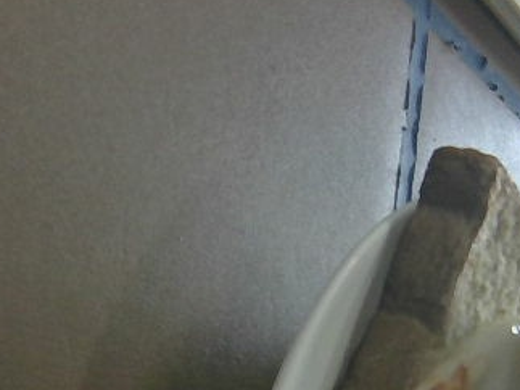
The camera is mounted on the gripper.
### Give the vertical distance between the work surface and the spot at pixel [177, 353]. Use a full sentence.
Relative to the work surface, the height of the spot at pixel [177, 353] is 0.0 inches.

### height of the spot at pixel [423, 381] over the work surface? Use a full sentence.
Measured up from the work surface, the spot at pixel [423, 381] is at 1.7 inches.

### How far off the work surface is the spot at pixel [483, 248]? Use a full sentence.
The spot at pixel [483, 248] is 2.0 inches above the work surface.

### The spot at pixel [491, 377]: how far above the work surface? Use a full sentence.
Relative to the work surface, the height of the spot at pixel [491, 377] is 2.1 inches.

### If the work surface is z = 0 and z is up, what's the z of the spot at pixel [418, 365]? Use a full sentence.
Relative to the work surface, the height of the spot at pixel [418, 365] is 1.7 inches.

